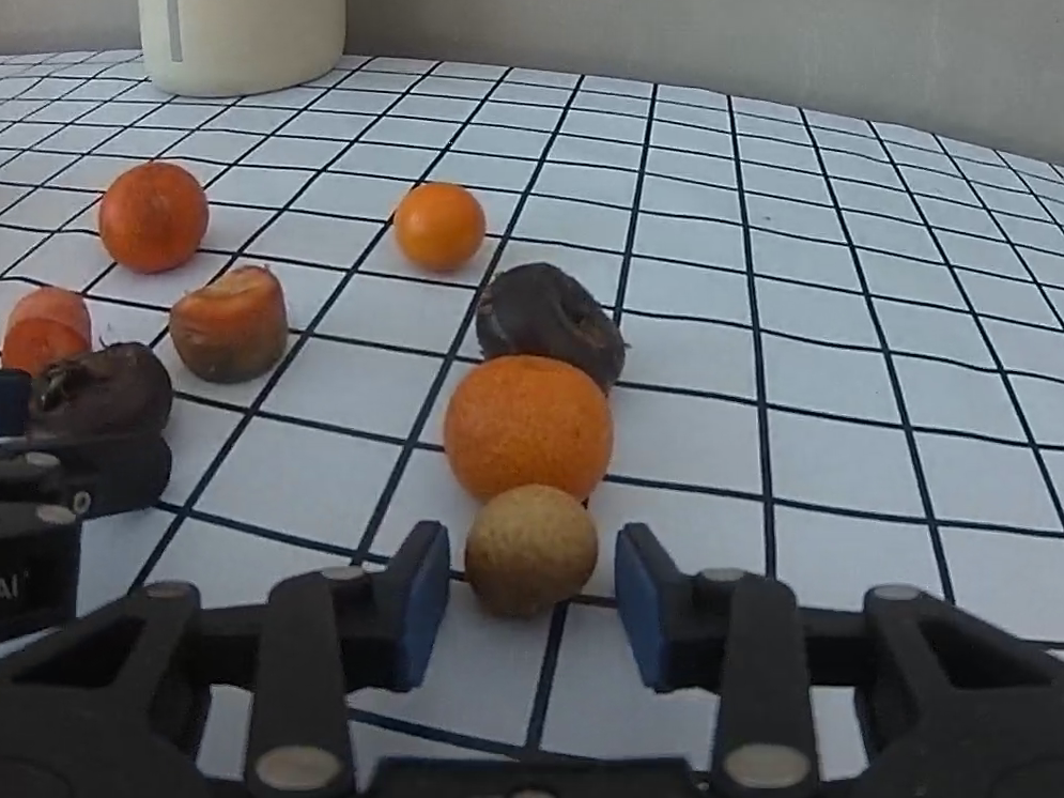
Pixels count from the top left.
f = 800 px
Left/right direction to push the brown fruit near (225, 326) to the dark fruit near (534, 307): right.
direction to move the small yellow-brown round fruit near (534, 534) to reach the brown fruit near (225, 326), left or right: left
Pushing the small yellow-brown round fruit near (534, 534) to the dark fruit near (534, 307) moves it, in depth from the camera, farther
